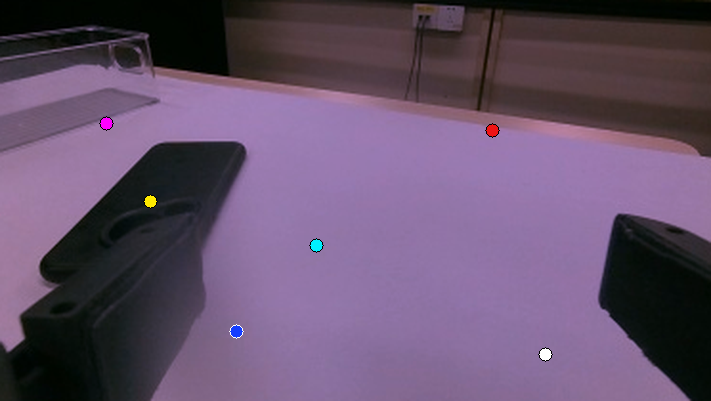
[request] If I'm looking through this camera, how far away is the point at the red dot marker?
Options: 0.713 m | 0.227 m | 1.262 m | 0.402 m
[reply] 0.402 m
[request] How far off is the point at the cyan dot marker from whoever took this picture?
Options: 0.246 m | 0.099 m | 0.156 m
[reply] 0.246 m
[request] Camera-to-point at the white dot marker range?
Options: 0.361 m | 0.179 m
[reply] 0.179 m
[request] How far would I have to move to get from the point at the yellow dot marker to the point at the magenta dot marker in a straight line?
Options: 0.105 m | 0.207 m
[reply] 0.207 m
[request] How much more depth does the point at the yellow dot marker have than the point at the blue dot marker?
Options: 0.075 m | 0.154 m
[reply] 0.075 m
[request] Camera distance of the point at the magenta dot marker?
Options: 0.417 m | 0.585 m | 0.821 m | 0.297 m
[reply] 0.417 m
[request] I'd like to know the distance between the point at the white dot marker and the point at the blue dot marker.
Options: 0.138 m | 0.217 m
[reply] 0.138 m
